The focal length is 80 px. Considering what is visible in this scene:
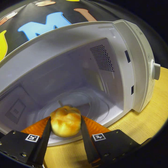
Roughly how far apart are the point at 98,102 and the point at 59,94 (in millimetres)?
157

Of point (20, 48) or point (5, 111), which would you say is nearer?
point (20, 48)

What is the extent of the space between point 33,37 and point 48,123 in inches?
18.35

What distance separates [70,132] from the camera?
0.10m

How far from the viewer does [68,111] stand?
0.13m

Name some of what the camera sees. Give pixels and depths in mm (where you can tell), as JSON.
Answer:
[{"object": "round knob", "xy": [156, 71]}, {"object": "golden bread bun", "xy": [65, 123], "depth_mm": 103}, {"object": "microwave", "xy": [64, 76]}, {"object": "wooden table", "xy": [150, 121]}, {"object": "orange plate", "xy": [36, 128], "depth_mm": 75}]

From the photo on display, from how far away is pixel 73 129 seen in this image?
100 millimetres

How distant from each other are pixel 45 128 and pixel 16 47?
0.47 meters

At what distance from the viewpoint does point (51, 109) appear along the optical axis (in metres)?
0.22

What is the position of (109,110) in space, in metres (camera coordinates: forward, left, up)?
(0.166, -0.065, -0.070)

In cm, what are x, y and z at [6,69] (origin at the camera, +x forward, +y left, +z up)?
(4.9, 8.0, 2.0)

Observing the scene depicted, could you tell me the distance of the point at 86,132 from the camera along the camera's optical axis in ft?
0.27

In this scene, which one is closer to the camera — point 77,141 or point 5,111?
point 5,111

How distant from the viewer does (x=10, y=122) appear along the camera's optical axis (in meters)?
0.09

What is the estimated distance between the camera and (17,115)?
132 millimetres

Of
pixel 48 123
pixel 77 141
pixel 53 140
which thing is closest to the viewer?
pixel 48 123

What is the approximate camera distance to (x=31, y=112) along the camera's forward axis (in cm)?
20.6

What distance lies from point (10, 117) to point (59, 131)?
5.26 inches
